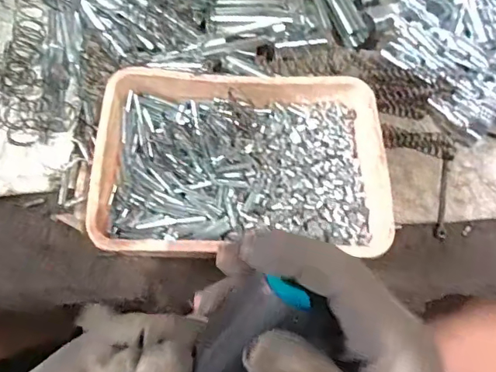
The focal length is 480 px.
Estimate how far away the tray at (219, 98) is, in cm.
35.1
